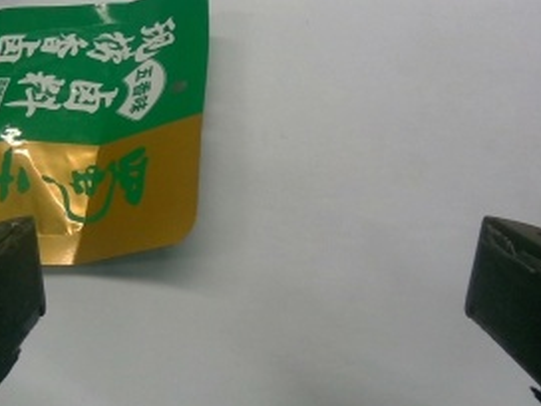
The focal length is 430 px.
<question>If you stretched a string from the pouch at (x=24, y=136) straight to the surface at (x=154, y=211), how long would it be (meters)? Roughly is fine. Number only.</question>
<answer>0.08</answer>
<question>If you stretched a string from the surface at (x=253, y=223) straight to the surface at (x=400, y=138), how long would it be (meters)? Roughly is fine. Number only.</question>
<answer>0.08</answer>
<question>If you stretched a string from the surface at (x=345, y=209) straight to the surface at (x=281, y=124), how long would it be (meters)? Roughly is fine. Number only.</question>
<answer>0.06</answer>
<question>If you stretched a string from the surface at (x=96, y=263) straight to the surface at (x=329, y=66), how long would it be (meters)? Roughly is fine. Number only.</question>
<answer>0.16</answer>
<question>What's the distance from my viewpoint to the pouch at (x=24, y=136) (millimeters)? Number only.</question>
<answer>186</answer>
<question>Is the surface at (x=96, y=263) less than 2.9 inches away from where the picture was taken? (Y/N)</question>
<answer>N.</answer>
